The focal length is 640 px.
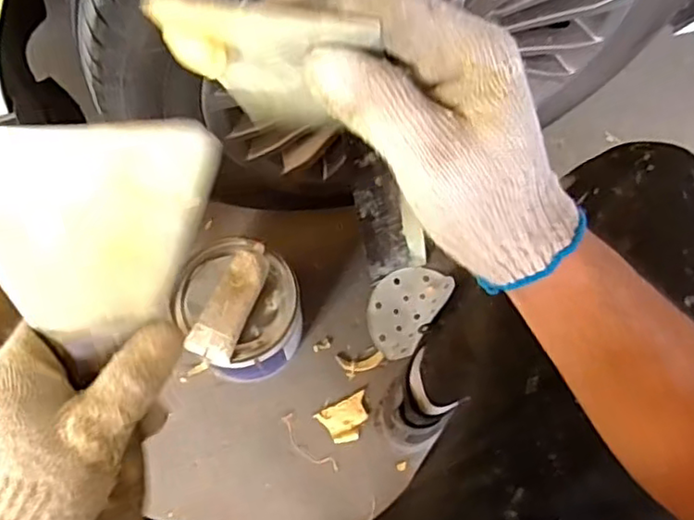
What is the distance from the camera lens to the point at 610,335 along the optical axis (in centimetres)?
28.2

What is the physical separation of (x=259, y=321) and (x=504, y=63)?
0.581 m

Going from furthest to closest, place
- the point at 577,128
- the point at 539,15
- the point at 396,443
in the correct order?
the point at 577,128, the point at 396,443, the point at 539,15

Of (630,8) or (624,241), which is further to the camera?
(630,8)

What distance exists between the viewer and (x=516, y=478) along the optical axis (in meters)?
0.453

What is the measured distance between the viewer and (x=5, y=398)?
0.909ft

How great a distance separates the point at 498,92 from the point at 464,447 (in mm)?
307

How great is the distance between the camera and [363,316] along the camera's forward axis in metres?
0.908

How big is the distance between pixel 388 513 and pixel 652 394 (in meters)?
0.243

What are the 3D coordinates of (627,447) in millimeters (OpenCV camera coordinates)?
(146, 98, 336)

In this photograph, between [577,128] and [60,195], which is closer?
[60,195]

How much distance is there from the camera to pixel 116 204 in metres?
0.276

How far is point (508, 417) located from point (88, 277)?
1.009ft

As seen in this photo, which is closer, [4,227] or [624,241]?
[4,227]

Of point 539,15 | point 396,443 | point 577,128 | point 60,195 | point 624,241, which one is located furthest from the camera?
point 577,128

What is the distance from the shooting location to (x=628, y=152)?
1.595ft

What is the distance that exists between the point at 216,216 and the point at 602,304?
2.505ft

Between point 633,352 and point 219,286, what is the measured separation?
0.540 meters

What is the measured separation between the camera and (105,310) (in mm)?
298

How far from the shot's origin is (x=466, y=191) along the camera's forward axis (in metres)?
0.236

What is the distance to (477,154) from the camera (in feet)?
0.764

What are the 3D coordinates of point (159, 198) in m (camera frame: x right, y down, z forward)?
(-0.081, -0.027, 0.278)

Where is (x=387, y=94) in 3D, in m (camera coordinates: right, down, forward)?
(0.015, -0.060, 0.234)
